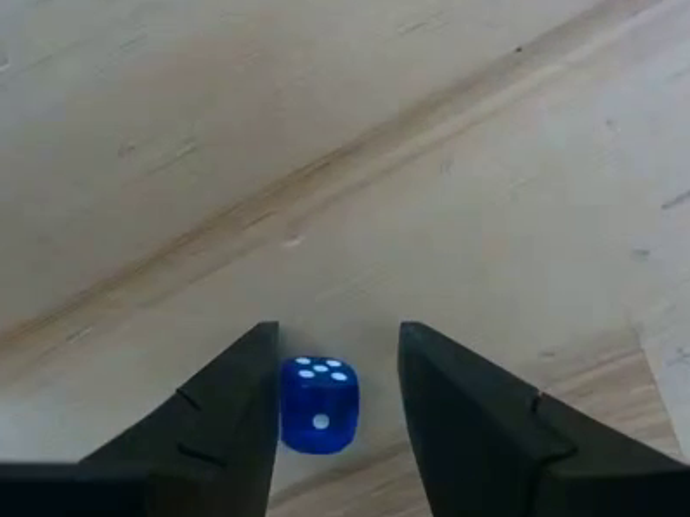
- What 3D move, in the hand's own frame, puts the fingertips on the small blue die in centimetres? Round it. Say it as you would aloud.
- left: one centimetre, then down: one centimetre, then back: one centimetre
